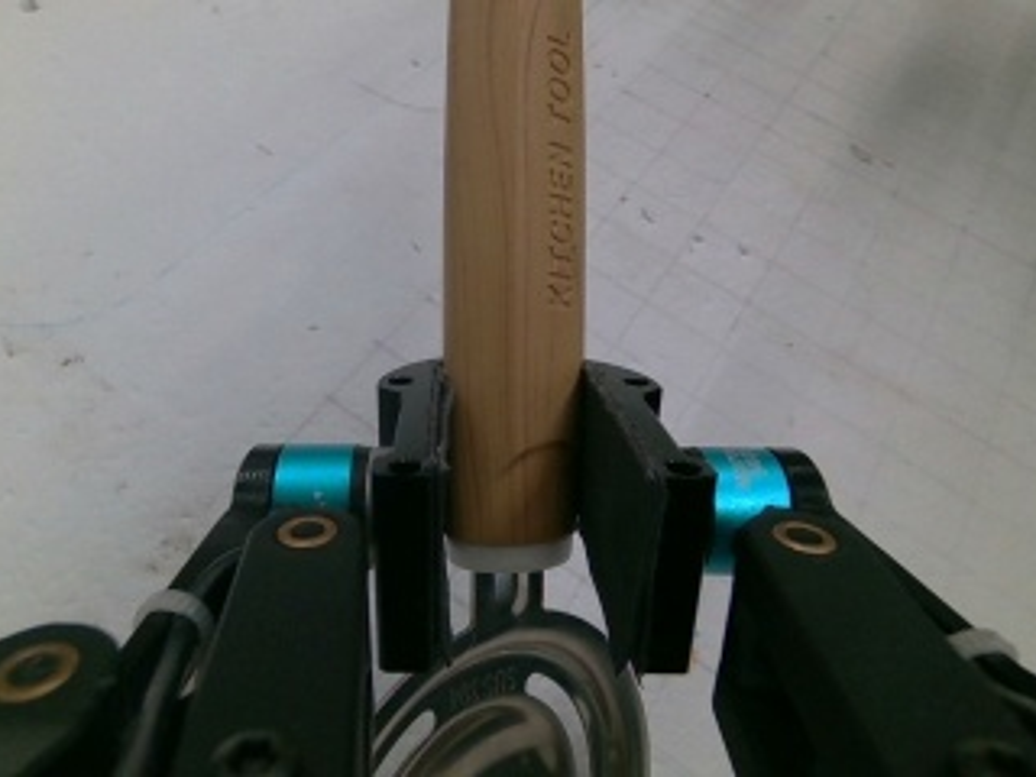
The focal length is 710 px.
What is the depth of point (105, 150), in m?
0.201
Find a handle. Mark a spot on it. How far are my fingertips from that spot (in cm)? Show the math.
Where the fingertips would meet: pixel (503, 434), depth ≈ 11.4 cm
Handle: pixel (516, 121), depth ≈ 8.6 cm
Forward = object depth − fingertip depth = 8.6 − 11.4 = -2.8 cm
Right of the fingertips ≈ -0.1 cm
Down from the fingertips ≈ -4.0 cm
Distance = √(forward² + right² + down²) = √((-2.8)² + (-0.1)² + (-4.0)²) = 4.9 cm
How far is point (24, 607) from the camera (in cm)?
13.8
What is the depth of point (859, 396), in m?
0.189
